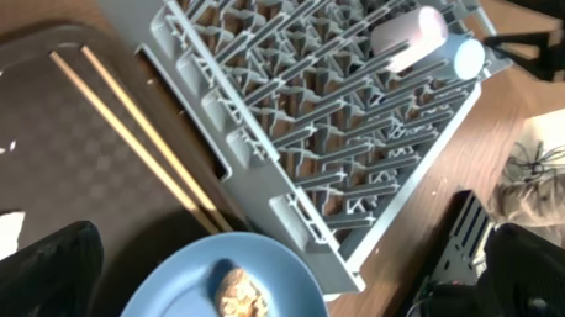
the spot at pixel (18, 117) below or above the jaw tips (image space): above
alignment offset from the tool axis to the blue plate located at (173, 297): left: 106 mm, then down: 228 mm
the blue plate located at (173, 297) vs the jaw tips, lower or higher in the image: lower
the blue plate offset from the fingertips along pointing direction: 162 mm
